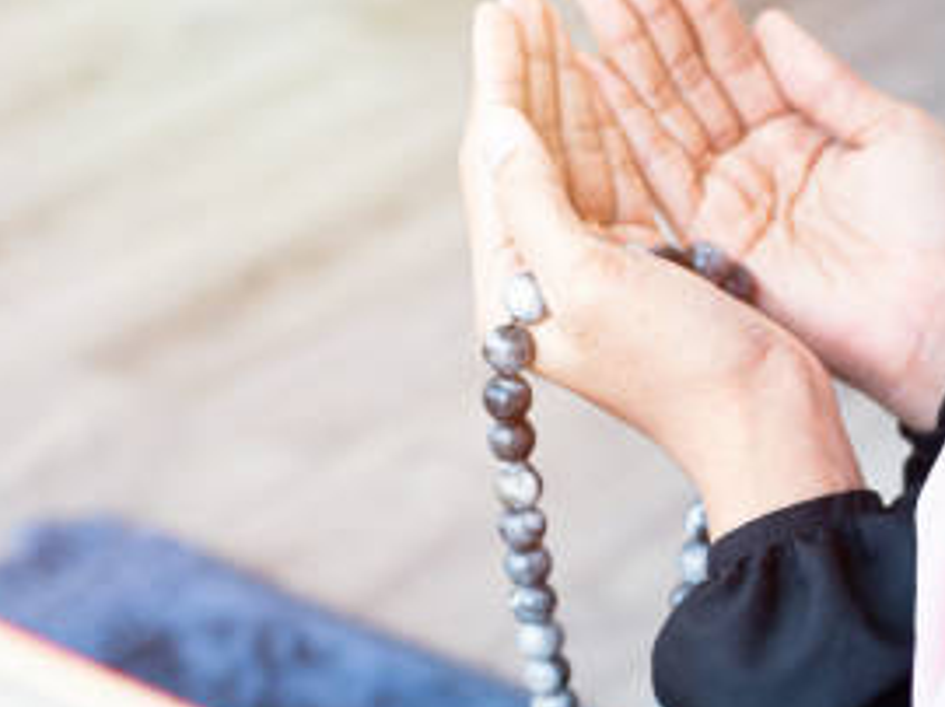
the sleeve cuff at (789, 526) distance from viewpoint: 44.1 inches
